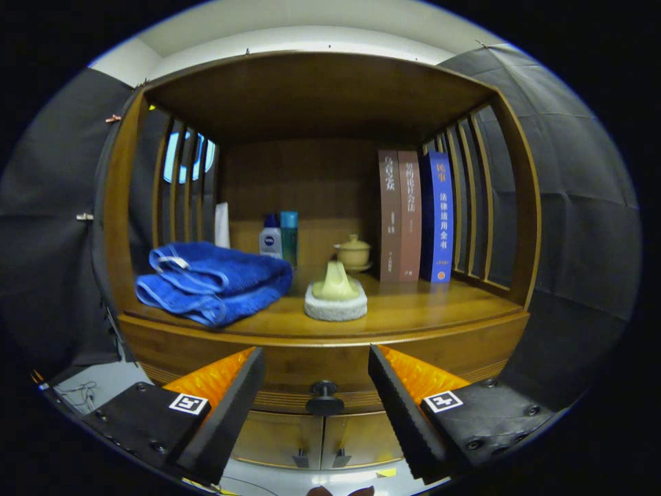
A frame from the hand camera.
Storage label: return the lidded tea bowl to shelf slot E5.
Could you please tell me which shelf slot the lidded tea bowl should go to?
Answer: The lidded tea bowl should go to shelf slot E5.
depth from camera for pixel (326,313)
Reply in plain English.
Answer: It's about 9.1 in away.
Would you say the closed drawer at pixel (313,365) sits under 10 in away from the camera?
Answer: Yes
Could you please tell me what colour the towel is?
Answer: Blue
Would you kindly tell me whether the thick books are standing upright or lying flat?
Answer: The thick books are standing upright.
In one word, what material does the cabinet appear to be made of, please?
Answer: Wood
